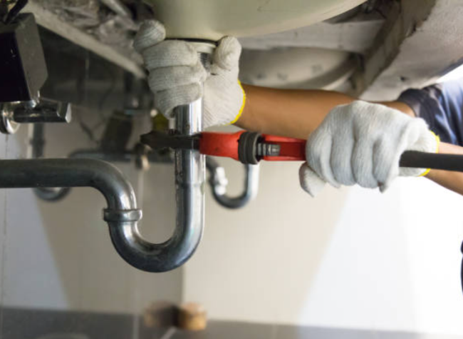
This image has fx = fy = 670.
camera depth of the vertical chrome pipe at x=184, y=200: 84.0cm
approx. length of the vertical chrome pipe at x=184, y=200: 29.2cm
the white work glove at x=363, y=147 width (real): 9.1cm
viewer distance to the white work glove at x=363, y=147: 68.7cm
straight-line distance the white work glove at x=363, y=147 to the vertical chrome pipe at x=184, y=200: 25.5cm
